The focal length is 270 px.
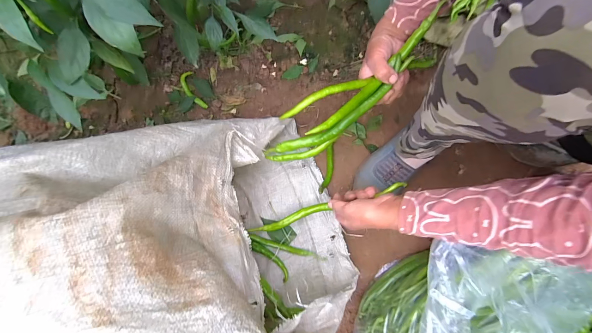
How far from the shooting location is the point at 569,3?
0.140m

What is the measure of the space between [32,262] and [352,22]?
2.504ft

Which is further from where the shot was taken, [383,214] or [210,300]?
[383,214]

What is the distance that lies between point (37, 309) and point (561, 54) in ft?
1.379

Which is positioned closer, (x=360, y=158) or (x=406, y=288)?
(x=406, y=288)

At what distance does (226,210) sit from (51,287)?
0.704ft

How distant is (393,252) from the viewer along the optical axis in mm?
542

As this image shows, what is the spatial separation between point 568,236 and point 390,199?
0.180 meters

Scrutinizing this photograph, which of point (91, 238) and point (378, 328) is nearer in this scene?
point (91, 238)

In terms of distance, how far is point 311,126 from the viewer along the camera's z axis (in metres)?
0.604

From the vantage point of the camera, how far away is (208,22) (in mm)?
444

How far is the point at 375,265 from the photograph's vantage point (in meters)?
0.546

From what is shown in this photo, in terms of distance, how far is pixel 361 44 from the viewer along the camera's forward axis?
715mm

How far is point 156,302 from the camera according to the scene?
0.272m

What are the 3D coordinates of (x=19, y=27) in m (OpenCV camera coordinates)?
(-0.227, -0.114, 0.220)

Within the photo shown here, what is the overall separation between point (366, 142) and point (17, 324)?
560 millimetres

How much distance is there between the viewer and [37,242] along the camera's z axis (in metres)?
0.252

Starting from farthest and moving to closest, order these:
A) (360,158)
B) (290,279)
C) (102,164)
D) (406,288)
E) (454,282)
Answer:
(360,158)
(290,279)
(406,288)
(102,164)
(454,282)

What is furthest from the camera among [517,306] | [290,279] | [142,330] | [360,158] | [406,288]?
[360,158]

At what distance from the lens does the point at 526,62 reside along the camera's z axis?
16.0 cm

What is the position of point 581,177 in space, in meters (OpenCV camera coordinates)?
(0.280, 0.011, 0.264)

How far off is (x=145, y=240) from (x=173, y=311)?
81 mm

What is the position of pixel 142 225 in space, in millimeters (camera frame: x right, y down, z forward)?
(-174, 68, 306)
